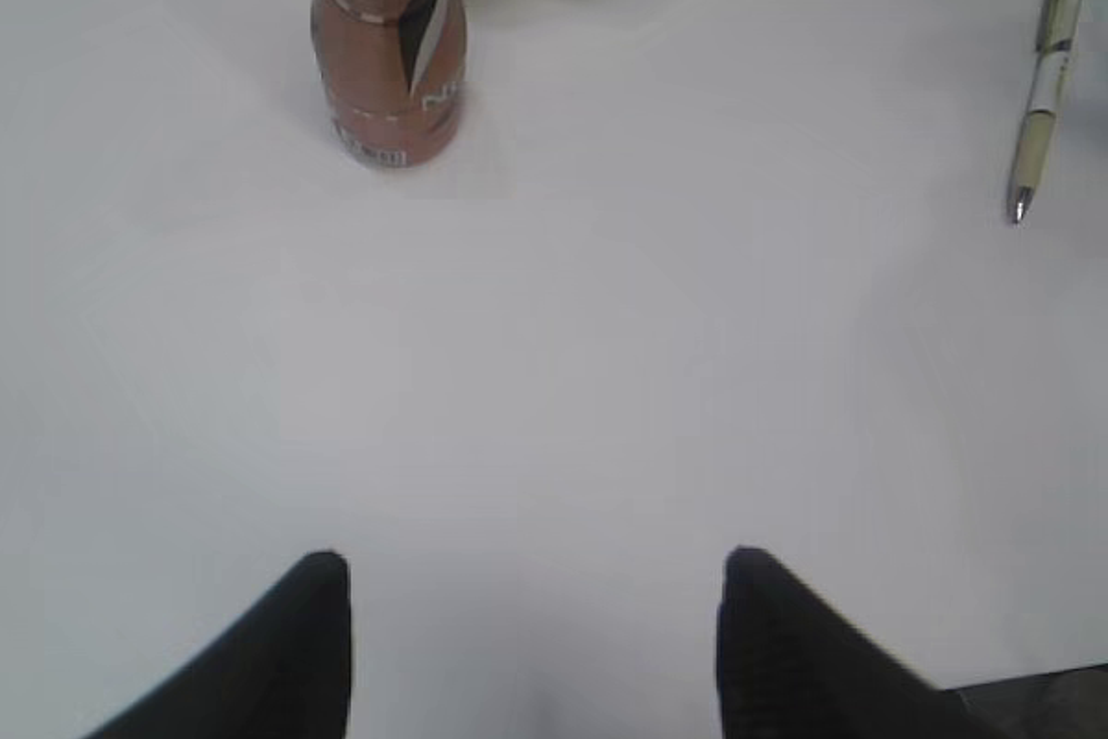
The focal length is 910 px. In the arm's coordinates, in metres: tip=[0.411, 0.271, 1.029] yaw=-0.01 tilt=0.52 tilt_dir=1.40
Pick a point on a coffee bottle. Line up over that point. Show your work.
Coffee bottle: pixel (388, 19)
Spot straight below the gripper: (470, 545)
Gap right in the picture: about -0.033 m
Gap up in the picture: about 0.173 m
Picture right, in the arm's axes = (cos(yaw), sin(yaw)) = (cos(-0.01), sin(-0.01)) = (1.000, -0.010)
Picture up, in the arm's axes = (-sin(yaw), cos(yaw)) = (0.010, 1.000)
Move = gap right * picture right + gap up * picture up = -0.033 * (1.000, -0.010) + 0.173 * (0.010, 1.000) = (-0.031, 0.173) m
Target = tip + move = (0.411, 0.271) + (-0.031, 0.173) = (0.380, 0.444) m
Length of the move = sqrt((-0.031)^2 + 0.173^2) = 0.176 m
Lined up before moving (within 0.02 m)? 0.176 >= 0.02, so no
